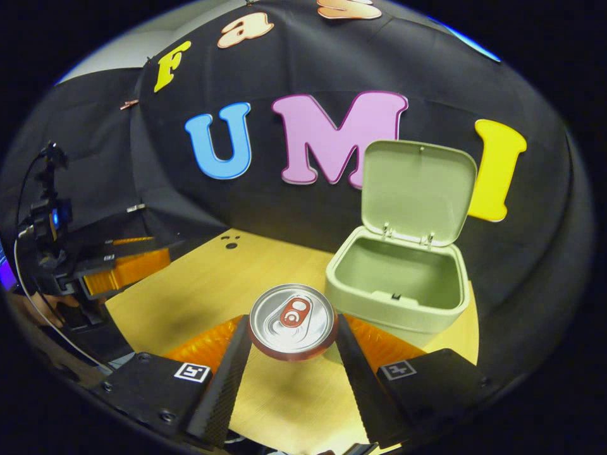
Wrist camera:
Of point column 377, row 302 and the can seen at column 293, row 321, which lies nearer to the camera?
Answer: It looks like the can seen at column 293, row 321 is nearer.
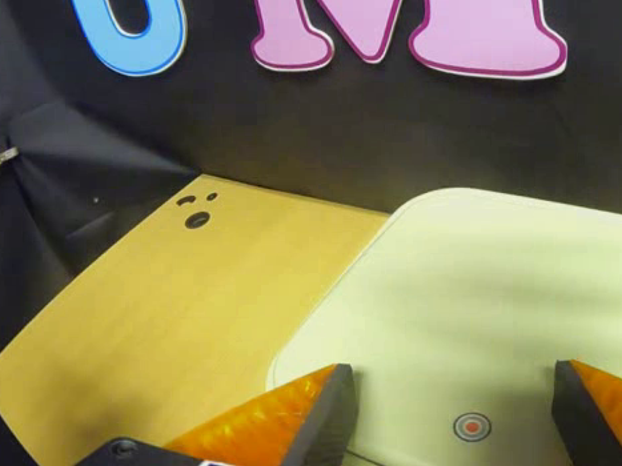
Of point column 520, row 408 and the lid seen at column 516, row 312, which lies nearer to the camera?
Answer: It looks like point column 520, row 408 is nearer.
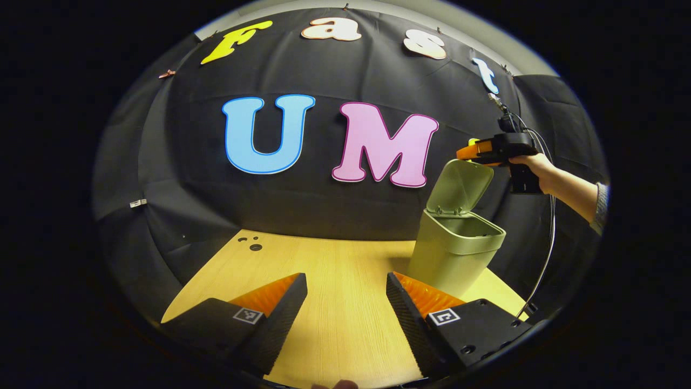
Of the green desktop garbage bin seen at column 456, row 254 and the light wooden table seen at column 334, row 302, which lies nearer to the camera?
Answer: It looks like the green desktop garbage bin is nearer.
